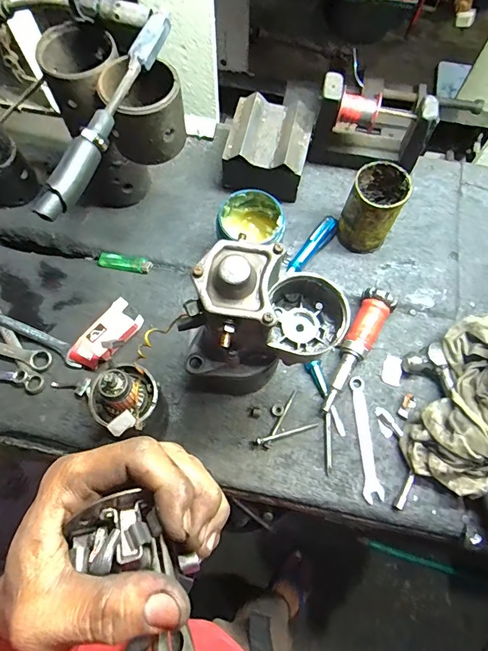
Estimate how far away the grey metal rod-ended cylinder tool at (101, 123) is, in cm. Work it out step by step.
Edges: (167, 15), (44, 220)
Real size across the line of sight ≈ 24.5 cm
Size in the image = √((167 - 44)² + (220 - 15)²) = 239 px
Focal length ≈ 420 px
Distance = focal length · real size / size in the image = 420 · 24.5 / 239 = 43.1 cm
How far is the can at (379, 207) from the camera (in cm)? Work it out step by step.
Edges: (394, 163), (350, 251)
Real size across the line of sight ≈ 14.0 cm
Size in the image = √((394 - 350)² + (251 - 163)²) = 98 px
Distance = focal length · real size / size in the image = 420 · 14.0 / 98 = 60.0 cm
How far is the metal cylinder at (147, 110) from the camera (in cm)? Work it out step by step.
Edges: (156, 61), (156, 165)
Real size across the line of sight ≈ 12.0 cm
Size in the image = 165 - 61 = 104 px
Distance = focal length · real size / size in the image = 420 · 12.0 / 104 = 48.5 cm
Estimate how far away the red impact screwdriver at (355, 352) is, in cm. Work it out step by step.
Edges: (389, 293), (321, 410)
Real size across the line of sight ≈ 18.3 cm
Size in the image = √((389 - 321)² + (410 - 293)²) = 135 px
Distance = focal length · real size / size in the image = 420 · 18.3 / 135 = 56.9 cm
